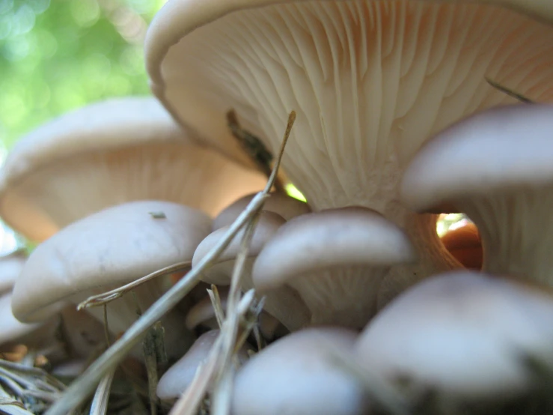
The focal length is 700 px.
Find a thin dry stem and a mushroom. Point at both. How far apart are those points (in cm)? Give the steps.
Thin dry stem: at (131, 286), depth: about 12.6 cm
Mushroom: at (112, 264), depth: about 12.4 cm
Gap in the image plane: about 0.5 cm
Depth gap = 12.6 - 12.4 = 0.2 cm
Distance = sqrt(gap in the image plane^2 + depth gap^2) = sqrt(0.5^2 + 0.2^2) = 0.5 cm
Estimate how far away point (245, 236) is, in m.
0.116
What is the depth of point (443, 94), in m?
0.122
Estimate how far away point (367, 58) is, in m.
0.119
